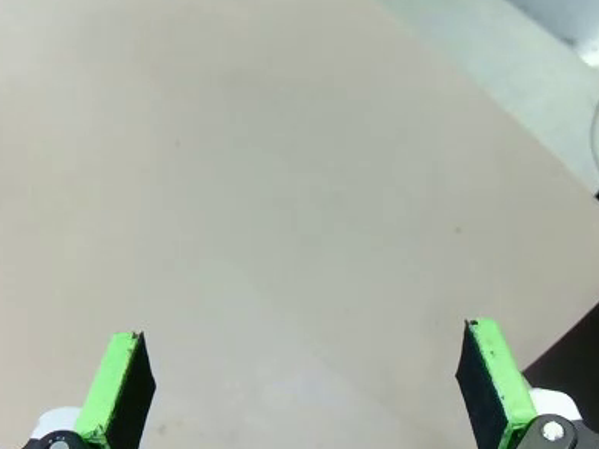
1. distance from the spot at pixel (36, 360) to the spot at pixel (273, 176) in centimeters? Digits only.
19.1
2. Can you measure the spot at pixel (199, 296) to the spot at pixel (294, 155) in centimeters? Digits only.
11.4
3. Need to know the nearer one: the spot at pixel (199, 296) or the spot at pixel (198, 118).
spot at pixel (199, 296)
